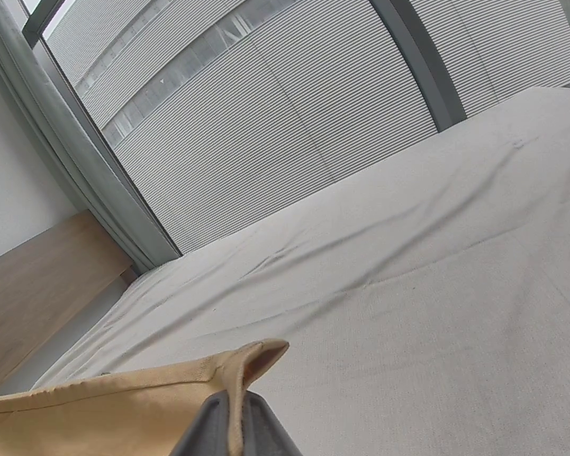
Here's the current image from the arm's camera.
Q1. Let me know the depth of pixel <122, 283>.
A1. 129.8 cm

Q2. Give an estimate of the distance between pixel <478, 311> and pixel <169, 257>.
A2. 129.9 cm

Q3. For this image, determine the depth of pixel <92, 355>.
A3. 64.5 cm

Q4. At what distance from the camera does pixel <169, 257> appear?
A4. 129.0 cm

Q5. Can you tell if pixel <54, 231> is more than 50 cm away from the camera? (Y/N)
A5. Y

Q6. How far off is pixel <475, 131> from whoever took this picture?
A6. 71.5 cm

